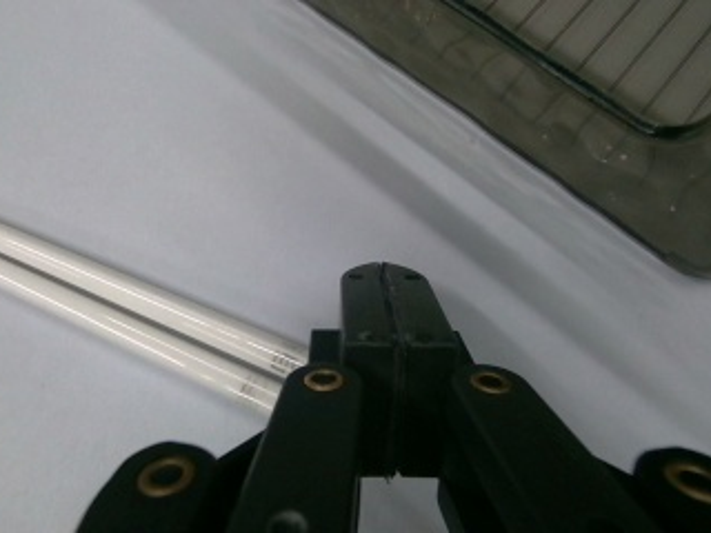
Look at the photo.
Please identify which of pixel (63, 436) and pixel (5, 114) is nearest the camera. Reply in plain English.
Answer:
Looks like pixel (63, 436).
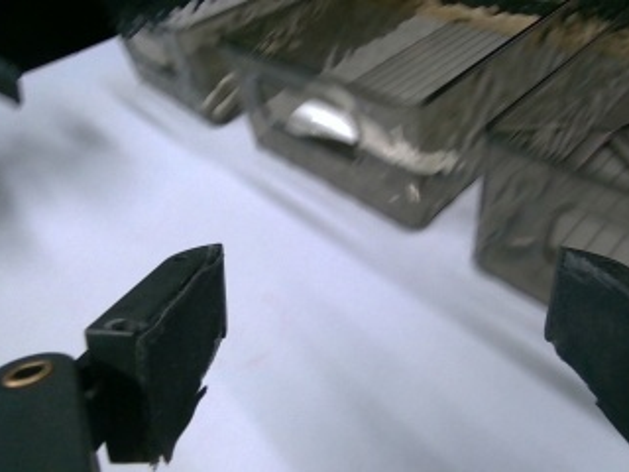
Please identify which of pixel (148, 233) and pixel (388, 199) is nearest the camera. Reply in plain English.
Answer:
Looks like pixel (388, 199).
